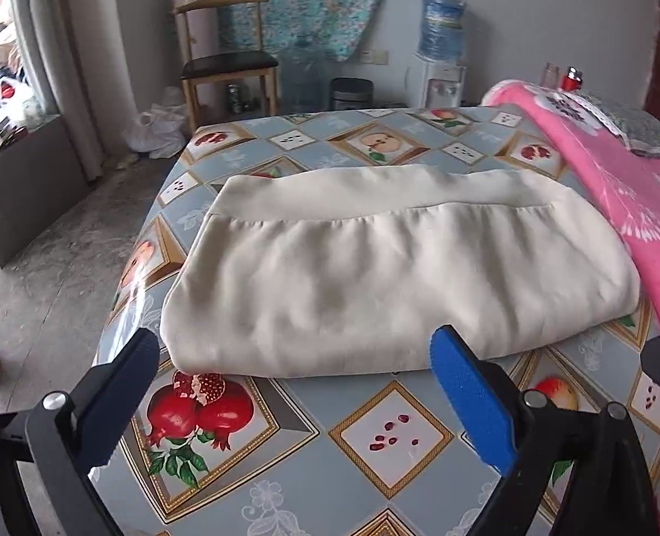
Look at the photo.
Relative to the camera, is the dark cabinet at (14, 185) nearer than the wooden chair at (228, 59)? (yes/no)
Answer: Yes
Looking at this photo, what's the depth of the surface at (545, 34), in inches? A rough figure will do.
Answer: Approx. 57 in
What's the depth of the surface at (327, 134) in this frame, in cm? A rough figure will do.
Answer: Approx. 54 cm
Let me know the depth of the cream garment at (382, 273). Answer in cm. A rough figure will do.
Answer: Approx. 29 cm
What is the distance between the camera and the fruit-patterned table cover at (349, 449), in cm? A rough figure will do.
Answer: Approx. 21 cm
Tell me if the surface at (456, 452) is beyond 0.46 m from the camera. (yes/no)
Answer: No
